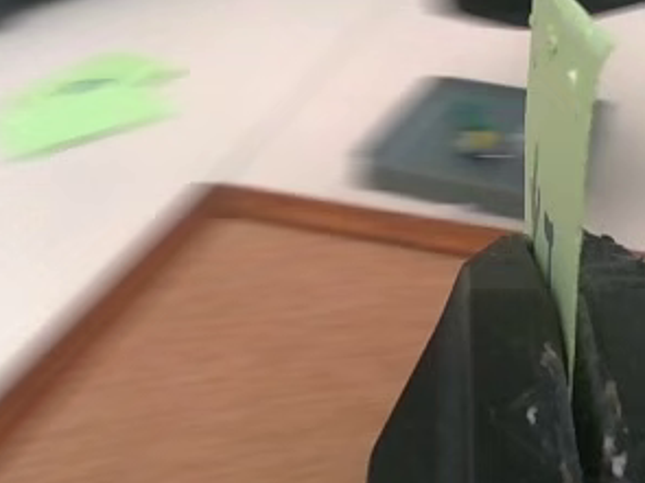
If you stretched a string from the surface at (545, 291) straight to the surface at (127, 411), how long would it be? Reply in plain English. -> Around 20.5 cm.
Taking depth into account, what's the distance between the surface at (490, 317) and the surface at (608, 261)? Reply in plain English. -> 1.5 cm
Distance of the surface at (560, 224) from the lens? Reply in plain English. -> Around 7.6 cm.
The surface at (545, 291) nearer to the lens than the surface at (127, 411)? True or false? -> True
Compute the norm of the vector from the surface at (261, 293) to the surface at (348, 178). Reply in plain English. -> I'd say 9.5 cm.
how much farther is the surface at (348, 178) compared to the surface at (608, 261)
Reply in plain English. -> Around 29.7 cm deeper.
